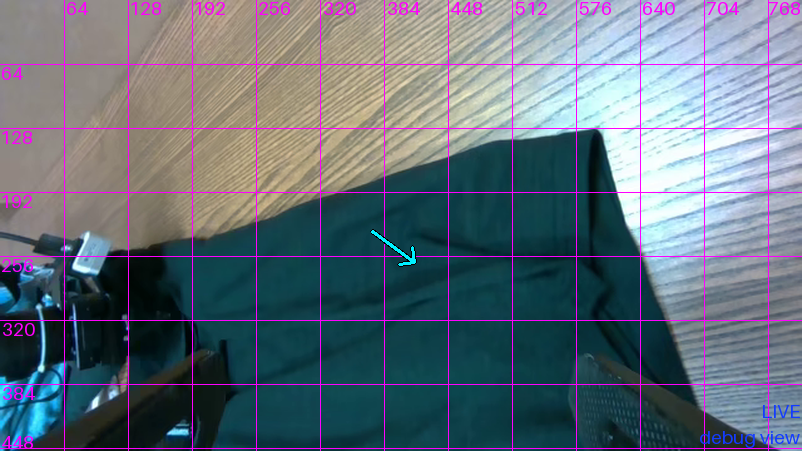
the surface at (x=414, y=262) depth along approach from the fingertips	18.7 cm
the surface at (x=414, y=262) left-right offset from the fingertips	right: 1.1 cm
